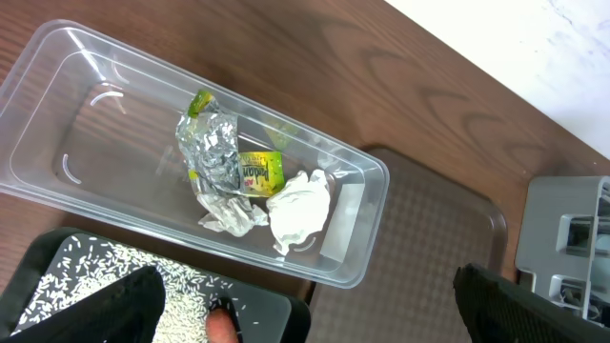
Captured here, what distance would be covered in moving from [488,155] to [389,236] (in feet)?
0.793

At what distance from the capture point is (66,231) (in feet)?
0.947

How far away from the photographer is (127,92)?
1.071ft

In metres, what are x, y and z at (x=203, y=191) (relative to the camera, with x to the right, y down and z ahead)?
(-0.097, 0.018, 0.290)

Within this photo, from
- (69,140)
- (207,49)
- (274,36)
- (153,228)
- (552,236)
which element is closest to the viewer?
(153,228)

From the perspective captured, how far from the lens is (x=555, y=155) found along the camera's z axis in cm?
58.8

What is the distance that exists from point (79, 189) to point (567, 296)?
64.4 cm

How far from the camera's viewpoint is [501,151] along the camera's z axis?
1.750 ft

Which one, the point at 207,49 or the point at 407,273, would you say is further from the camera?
the point at 407,273

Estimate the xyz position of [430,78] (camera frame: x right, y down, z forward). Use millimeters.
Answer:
(194, -148, 487)

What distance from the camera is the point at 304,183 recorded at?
367 mm

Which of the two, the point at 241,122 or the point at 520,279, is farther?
the point at 520,279

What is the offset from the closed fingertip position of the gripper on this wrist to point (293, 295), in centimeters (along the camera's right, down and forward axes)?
(-1.6, 11.5, 27.7)

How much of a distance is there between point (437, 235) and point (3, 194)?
0.510 meters

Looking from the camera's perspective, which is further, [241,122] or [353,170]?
[353,170]

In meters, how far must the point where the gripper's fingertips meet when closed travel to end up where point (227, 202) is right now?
0.233

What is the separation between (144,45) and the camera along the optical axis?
340 mm

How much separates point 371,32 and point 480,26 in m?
0.162

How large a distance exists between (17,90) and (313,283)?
1.091 feet

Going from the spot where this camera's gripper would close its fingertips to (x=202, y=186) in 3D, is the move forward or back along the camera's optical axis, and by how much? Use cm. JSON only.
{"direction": "forward", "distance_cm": 19.2}

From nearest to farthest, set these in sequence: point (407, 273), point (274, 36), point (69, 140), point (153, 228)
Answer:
point (153, 228)
point (69, 140)
point (274, 36)
point (407, 273)

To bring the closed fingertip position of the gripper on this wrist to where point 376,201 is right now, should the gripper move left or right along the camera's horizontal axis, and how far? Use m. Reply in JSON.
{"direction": "right", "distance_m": 0.072}

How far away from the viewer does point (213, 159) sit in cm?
28.3

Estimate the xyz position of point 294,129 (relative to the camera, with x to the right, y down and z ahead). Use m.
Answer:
(-0.013, -0.042, 0.299)

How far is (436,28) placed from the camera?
0.484 m

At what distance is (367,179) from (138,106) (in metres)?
0.258

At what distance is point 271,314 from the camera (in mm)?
360
